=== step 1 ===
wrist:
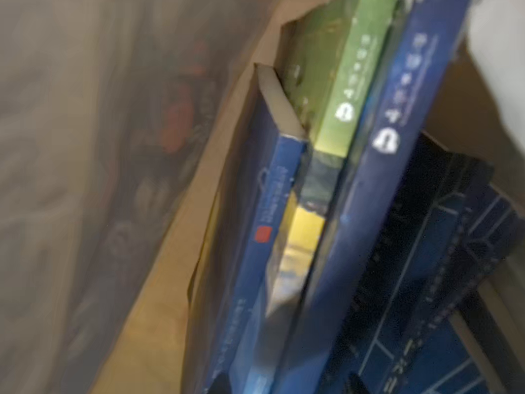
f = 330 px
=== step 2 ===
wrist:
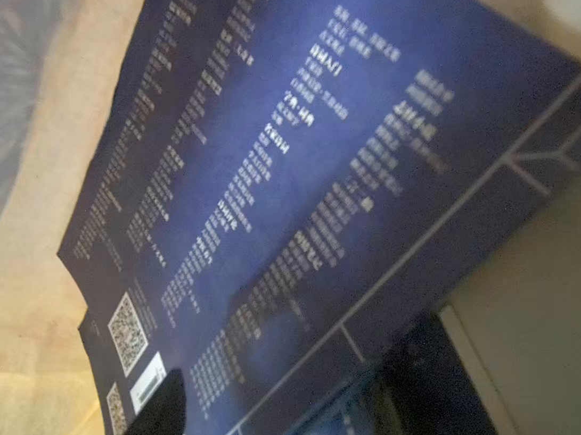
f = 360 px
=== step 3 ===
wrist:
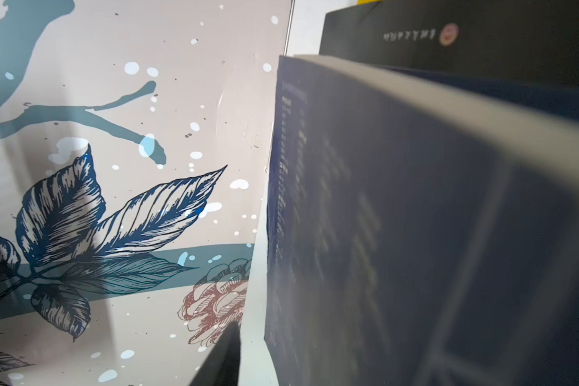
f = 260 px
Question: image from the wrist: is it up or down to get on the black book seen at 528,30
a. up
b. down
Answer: a.

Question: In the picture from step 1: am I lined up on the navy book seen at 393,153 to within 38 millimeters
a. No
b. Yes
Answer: a.

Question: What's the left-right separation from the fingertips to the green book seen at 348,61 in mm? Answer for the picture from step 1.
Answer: right: 12 millimeters

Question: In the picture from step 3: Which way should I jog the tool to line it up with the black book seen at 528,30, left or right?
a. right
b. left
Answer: a.

